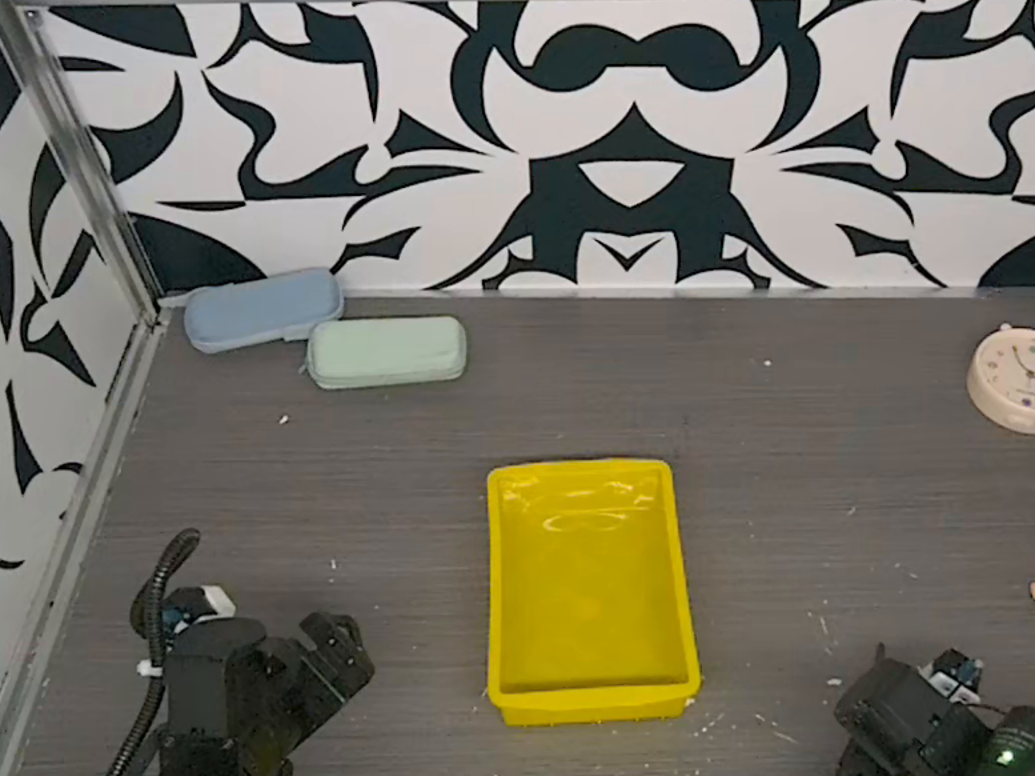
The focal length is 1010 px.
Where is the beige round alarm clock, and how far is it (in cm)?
(1026, 380), 112.2 cm
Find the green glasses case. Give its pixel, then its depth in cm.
(400, 347), 114.5 cm
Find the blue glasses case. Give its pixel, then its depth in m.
(216, 319), 1.181 m
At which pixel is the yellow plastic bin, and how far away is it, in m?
(592, 619), 0.972 m
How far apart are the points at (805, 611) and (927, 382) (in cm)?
33.6
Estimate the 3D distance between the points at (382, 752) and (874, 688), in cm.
43.6
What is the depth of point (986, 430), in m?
1.118
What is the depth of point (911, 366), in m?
1.162
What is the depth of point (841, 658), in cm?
93.7
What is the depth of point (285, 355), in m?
1.164
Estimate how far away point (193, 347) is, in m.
1.162
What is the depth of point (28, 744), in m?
0.894
